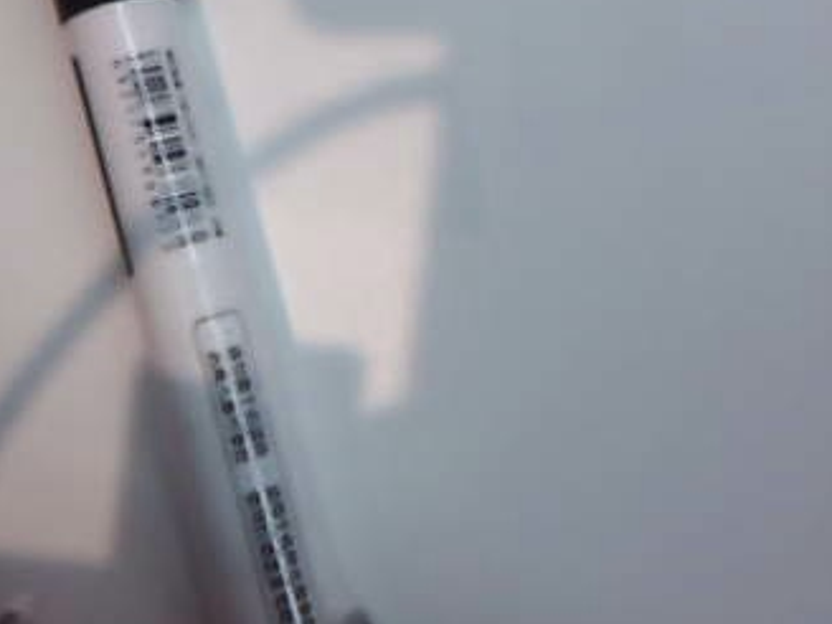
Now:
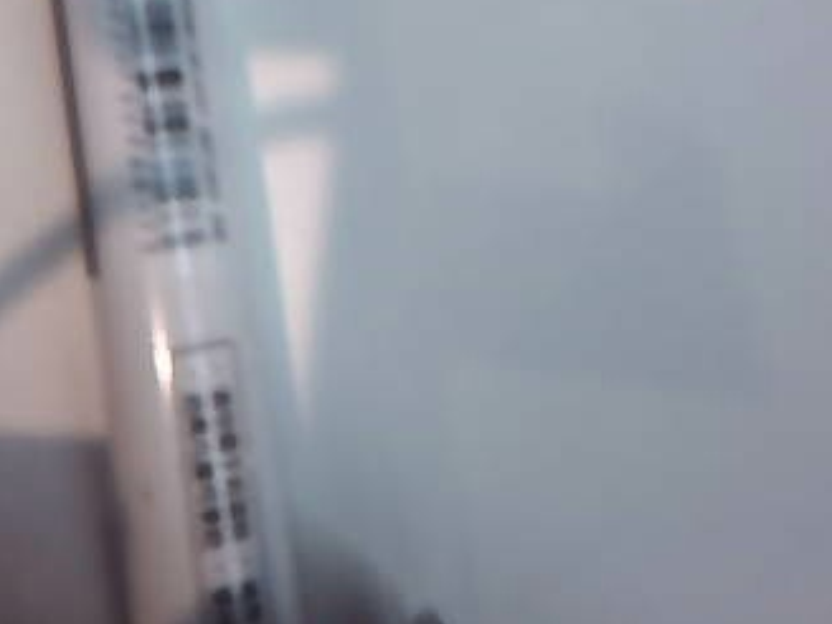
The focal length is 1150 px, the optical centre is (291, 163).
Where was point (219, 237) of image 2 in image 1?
[218, 233]
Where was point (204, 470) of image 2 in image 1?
[228, 407]
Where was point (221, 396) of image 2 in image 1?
[235, 352]
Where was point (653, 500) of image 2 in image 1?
[576, 394]
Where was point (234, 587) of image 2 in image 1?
[260, 490]
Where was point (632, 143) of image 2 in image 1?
[525, 123]
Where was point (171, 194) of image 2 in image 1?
[178, 206]
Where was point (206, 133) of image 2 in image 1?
[199, 158]
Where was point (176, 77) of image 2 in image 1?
[172, 120]
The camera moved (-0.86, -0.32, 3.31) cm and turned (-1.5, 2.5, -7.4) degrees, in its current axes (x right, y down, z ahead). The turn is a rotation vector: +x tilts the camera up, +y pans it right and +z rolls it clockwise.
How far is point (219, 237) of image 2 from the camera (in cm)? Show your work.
Same point in image 1: (218, 233)
Lens distortion: small
Without the rotation = (218, 233) rotated by (1.5, -2.5, 7.4) degrees = (161, 190)
Parallax in x = 161 - 219 = -58 px
Pixels from centre = 161 - 291 = -130 px
Depth = (focal length · move right - pixels from centre · move ahead) / parallax = (1150 · (-0.86) - (-130) · 3.31) / (-58) = (-989 - (-430.3)) / (-58) = -558.7 / (-58) = 9.6 cm
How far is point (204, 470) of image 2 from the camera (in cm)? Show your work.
Same point in image 1: (228, 407)
Lens distortion: small
Without the rotation = (228, 407) rotated by (1.5, -2.5, 7.4) degrees = (149, 363)
Parallax in y = 363 - 470 = -107 px
Pixels from centre = 363 - 163 = 200 px
Depth = (focal length · move down - pixels from centre · move ahead) / parallax = (1150 · (-0.32) - 200 · 3.31) / (-107) = (-368 - 662) / (-107) = -1030 / (-107) = 9.6 cm
